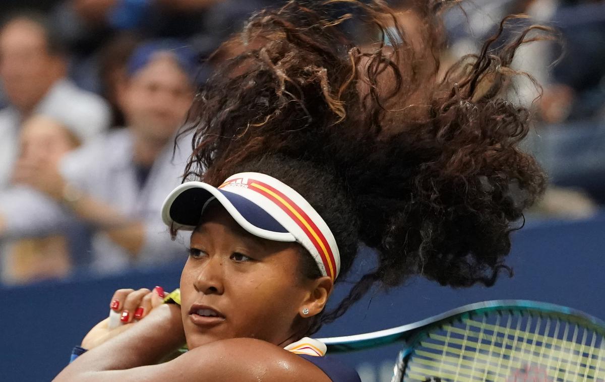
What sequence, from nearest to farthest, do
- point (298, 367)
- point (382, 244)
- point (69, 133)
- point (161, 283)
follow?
point (298, 367), point (382, 244), point (161, 283), point (69, 133)

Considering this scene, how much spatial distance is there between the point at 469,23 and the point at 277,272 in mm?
1304

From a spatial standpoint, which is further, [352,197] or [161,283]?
[161,283]

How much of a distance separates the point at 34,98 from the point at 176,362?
5788 mm

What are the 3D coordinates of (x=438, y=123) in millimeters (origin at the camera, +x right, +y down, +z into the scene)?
(313, -155, 4309)

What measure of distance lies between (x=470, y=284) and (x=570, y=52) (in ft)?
14.0

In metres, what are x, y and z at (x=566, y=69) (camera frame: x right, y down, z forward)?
(1.22, -0.56, 8.62)

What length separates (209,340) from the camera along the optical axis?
384 cm

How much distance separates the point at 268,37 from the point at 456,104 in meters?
0.50

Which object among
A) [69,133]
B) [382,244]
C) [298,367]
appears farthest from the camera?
[69,133]

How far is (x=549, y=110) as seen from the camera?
843 cm

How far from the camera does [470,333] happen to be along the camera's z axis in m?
4.38

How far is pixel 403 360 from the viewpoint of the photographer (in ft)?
14.4

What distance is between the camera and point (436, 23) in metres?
4.71

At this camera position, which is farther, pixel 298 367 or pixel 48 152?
pixel 48 152

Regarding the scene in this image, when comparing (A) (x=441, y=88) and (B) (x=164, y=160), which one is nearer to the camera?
(A) (x=441, y=88)

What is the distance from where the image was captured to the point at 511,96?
4.84 meters

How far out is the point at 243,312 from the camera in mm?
3807

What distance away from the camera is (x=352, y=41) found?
4687mm

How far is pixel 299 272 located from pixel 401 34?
2.79ft

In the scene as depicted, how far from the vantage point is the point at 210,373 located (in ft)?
12.0

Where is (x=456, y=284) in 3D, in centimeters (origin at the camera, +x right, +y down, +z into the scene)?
(37, 22, 449)

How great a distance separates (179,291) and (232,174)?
0.30 metres
